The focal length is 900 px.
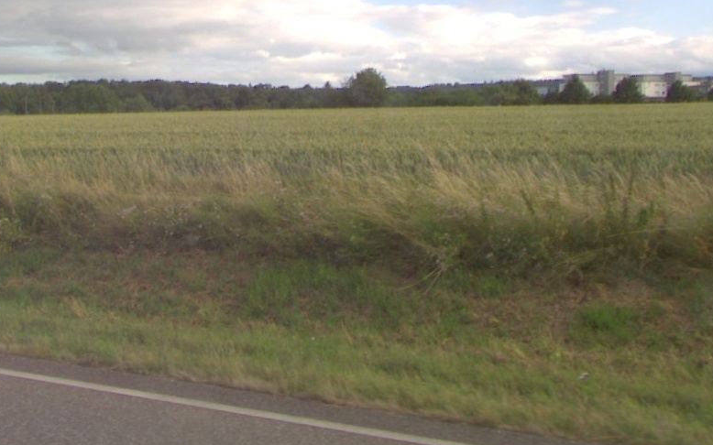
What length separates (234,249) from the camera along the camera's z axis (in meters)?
10.8

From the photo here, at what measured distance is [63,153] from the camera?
19939 millimetres

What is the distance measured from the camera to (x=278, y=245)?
34.7 ft

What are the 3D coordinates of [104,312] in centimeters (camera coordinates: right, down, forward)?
(-281, 99, 986)

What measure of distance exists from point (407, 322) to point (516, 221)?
5.82ft

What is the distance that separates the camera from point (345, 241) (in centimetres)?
1027

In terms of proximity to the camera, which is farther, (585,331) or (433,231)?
(433,231)

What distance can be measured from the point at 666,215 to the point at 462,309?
226cm

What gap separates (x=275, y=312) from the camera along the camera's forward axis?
967 centimetres

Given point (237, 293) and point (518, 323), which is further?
point (237, 293)

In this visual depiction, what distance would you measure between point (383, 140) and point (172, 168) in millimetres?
5096

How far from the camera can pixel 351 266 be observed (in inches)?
402

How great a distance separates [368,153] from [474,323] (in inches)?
331

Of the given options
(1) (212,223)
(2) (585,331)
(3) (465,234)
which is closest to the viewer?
(2) (585,331)

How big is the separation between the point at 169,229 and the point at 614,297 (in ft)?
16.7

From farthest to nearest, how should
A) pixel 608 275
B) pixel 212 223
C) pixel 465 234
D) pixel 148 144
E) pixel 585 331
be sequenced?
pixel 148 144 → pixel 212 223 → pixel 465 234 → pixel 608 275 → pixel 585 331

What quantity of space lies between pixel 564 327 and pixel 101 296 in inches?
200

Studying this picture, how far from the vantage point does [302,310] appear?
9.66m

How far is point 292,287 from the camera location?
9.97m

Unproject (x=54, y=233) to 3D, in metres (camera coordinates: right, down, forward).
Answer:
(-4.10, 0.18, 11.82)

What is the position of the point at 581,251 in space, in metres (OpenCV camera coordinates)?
(2.17, 0.25, 9.76)

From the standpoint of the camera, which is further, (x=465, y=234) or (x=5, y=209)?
(x=5, y=209)

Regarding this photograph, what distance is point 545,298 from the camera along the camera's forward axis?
932cm
